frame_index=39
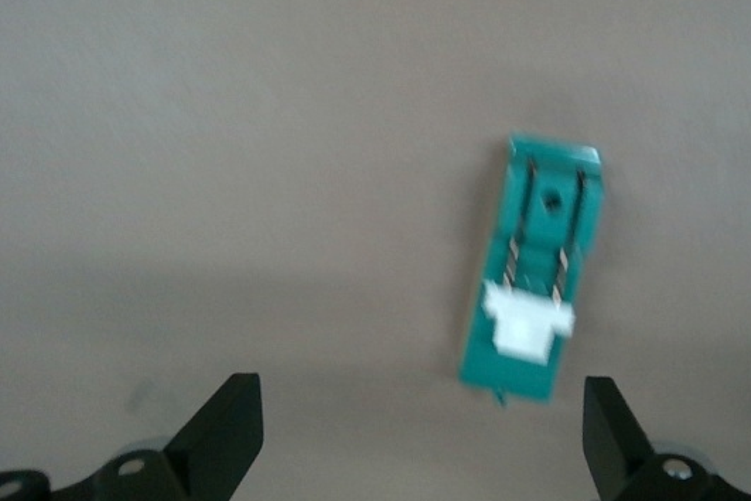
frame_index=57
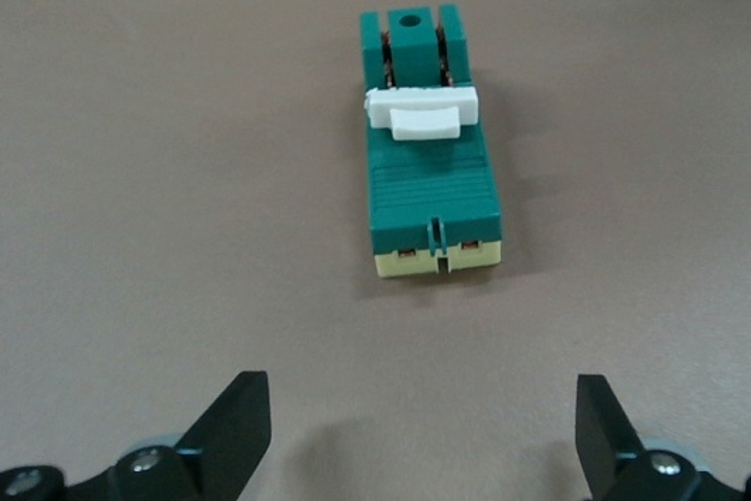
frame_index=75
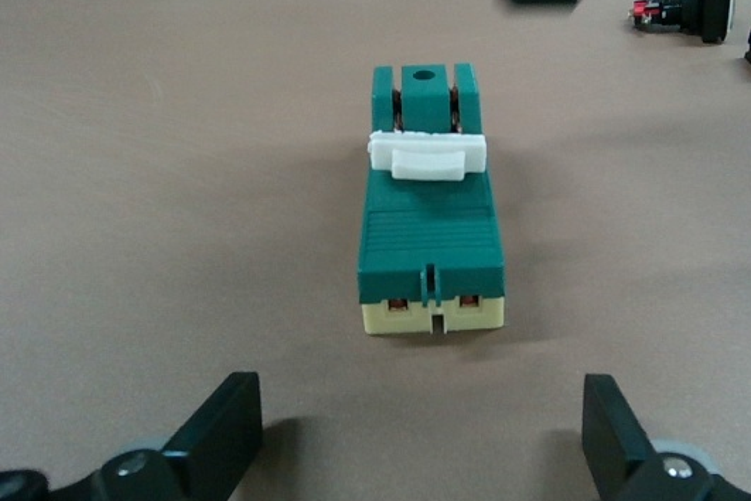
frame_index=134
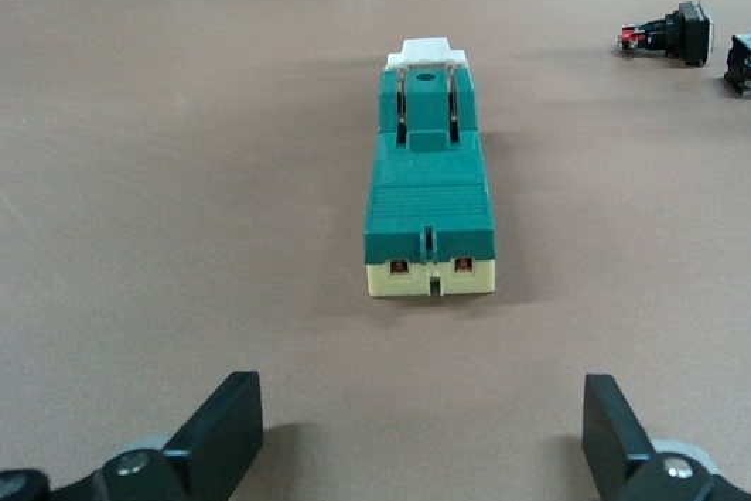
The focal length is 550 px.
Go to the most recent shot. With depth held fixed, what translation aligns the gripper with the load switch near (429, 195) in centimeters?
0.1 to the right; 6.1 up
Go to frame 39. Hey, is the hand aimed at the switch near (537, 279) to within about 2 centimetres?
No
